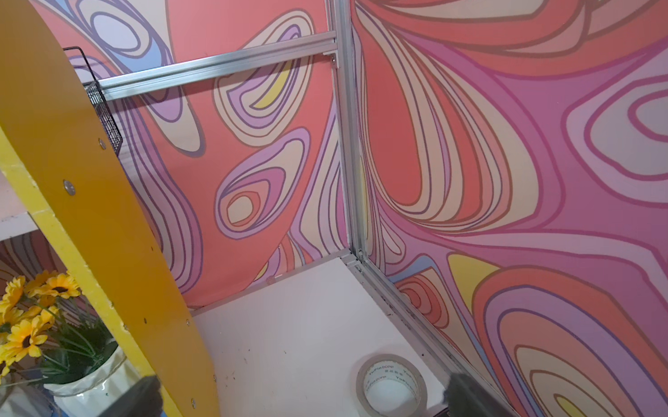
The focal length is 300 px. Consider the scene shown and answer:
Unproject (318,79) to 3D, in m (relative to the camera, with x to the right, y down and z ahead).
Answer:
(-0.036, -0.243, 0.619)

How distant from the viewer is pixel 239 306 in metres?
0.661

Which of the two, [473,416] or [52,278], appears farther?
[52,278]

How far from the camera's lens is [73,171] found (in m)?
0.222

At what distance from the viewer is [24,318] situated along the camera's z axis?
251mm

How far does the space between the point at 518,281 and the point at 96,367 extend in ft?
1.575

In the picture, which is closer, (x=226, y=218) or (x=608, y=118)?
(x=608, y=118)

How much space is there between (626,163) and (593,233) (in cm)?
6.2

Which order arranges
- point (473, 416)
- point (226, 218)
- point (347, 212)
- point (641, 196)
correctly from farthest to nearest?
point (347, 212)
point (226, 218)
point (641, 196)
point (473, 416)

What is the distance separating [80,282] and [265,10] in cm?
51.5

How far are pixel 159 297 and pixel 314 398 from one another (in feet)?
0.953

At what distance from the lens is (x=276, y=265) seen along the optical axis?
0.738 metres

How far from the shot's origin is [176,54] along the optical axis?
1.651 ft

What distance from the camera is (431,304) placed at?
0.559 metres

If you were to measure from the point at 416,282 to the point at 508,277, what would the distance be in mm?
219

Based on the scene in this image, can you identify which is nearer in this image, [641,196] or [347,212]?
[641,196]

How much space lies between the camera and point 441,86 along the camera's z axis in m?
0.397

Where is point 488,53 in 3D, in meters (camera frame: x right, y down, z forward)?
(0.155, -0.147, 0.329)

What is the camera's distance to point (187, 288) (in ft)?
2.146

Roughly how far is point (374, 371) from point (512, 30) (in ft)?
1.433

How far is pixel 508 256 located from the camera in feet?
1.221

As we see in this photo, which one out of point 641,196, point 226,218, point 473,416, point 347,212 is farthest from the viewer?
point 347,212

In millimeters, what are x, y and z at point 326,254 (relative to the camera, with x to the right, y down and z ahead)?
(-24, 114, 795)
